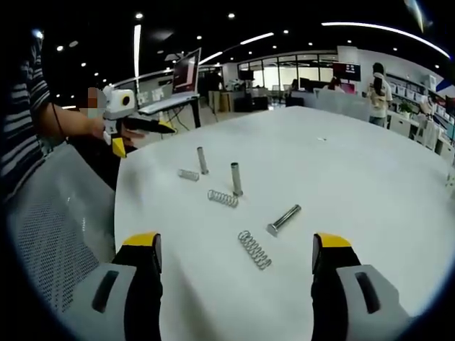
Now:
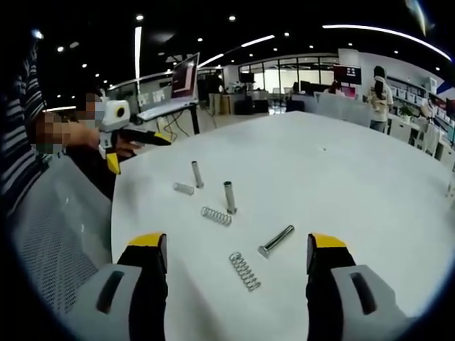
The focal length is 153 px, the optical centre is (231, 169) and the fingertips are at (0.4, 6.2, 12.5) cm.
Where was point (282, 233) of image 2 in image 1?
[290, 211]
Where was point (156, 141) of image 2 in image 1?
[160, 129]
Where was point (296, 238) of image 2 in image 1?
[301, 220]
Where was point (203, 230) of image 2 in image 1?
[209, 212]
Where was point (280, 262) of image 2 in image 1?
[288, 242]
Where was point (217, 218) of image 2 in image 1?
[224, 200]
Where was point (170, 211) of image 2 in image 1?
[175, 197]
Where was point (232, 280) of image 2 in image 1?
[241, 259]
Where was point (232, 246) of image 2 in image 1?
[240, 226]
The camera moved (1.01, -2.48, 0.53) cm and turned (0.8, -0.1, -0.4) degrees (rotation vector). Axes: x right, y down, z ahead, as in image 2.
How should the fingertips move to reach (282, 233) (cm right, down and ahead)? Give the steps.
Same point in image 1: (290, 211)
Lens distortion: too large to triangulate
Estimated depth ≈ 18.8 cm
Right of the camera ≈ 7.0 cm
Down from the camera ≈ 8.6 cm
From the fingertips = (right, down, depth) - fingertips = (7.0, 8.6, 18.8) - (0.4, 6.2, 12.5) = (6.6, 2.4, 6.3) cm
If I closed now, would that point be between the fingertips? no
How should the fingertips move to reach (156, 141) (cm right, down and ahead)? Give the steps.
Same point in image 1: (160, 129)
Lens distortion: too large to triangulate
Estimated depth ≈ 29.7 cm
Right of the camera ≈ -16.3 cm
Down from the camera ≈ -6.1 cm
From the fingertips = (right, down, depth) - fingertips = (-16.3, -6.1, 29.7) - (0.4, 6.2, 12.5) = (-16.7, -12.3, 17.2) cm
If I closed now, would that point be between the fingertips? no
